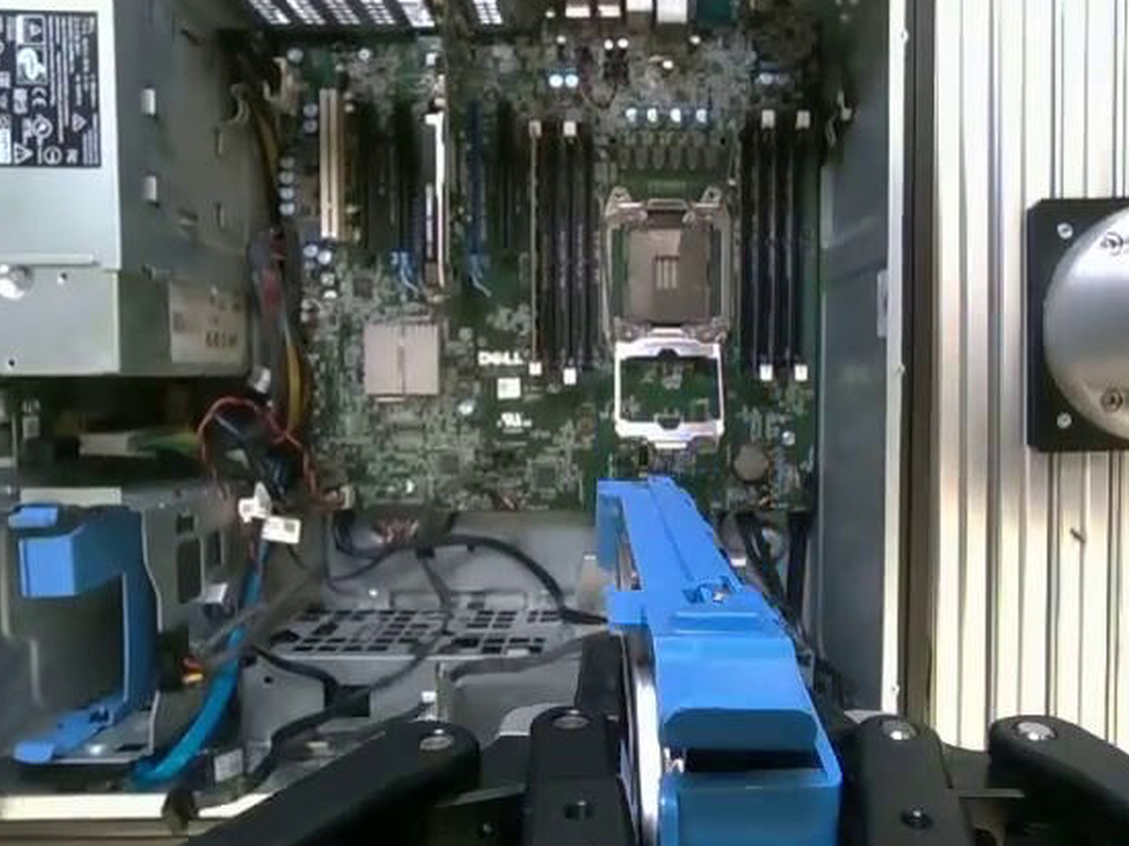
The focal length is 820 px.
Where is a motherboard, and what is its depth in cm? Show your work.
Pixel: (576, 269)
Endpoints: (302, 259), (816, 259)
Apparent size = 816 − 302 = 514 px
True size ≈ 30.9 cm
Distance from the camera = focal length × true size / apparent size = 820 × 30.9 / 514 = 49.3 cm
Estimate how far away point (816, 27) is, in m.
0.48
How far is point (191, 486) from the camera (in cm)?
41.5
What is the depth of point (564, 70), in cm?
48.2
